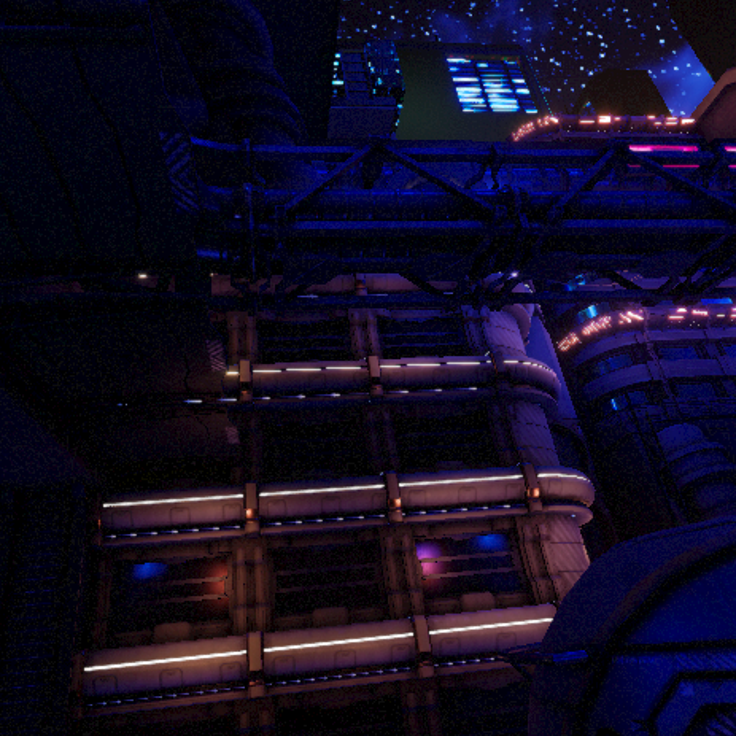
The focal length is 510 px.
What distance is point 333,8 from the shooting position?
49.0m

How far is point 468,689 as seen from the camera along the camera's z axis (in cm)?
1576

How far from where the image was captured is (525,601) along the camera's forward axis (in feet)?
56.5

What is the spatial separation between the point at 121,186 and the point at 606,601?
27.8 ft

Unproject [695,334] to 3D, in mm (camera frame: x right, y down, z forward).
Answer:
(23471, -2223, 39270)

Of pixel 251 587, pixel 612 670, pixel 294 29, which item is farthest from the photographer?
pixel 294 29

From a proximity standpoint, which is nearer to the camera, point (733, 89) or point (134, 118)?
point (134, 118)

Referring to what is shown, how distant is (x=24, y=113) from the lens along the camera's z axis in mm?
5896

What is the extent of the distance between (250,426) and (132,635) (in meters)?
7.69

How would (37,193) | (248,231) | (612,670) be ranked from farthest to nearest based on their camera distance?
(248,231) → (37,193) → (612,670)

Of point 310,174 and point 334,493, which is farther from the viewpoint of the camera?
point 310,174

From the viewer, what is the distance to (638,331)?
3913cm

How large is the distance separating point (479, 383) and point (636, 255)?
962cm

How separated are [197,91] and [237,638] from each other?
20148 millimetres

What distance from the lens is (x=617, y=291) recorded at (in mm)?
12516

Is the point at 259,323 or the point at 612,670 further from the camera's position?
the point at 259,323

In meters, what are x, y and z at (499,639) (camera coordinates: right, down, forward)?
(4.04, 8.44, 15.52)

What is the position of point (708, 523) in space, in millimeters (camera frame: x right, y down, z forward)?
(4252, 1989, 6660)

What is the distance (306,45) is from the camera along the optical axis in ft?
164

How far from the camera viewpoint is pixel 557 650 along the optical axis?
6.91 metres

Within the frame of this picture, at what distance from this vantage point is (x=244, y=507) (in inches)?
634

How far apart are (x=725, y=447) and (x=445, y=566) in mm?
20619

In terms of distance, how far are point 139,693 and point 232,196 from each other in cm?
1375
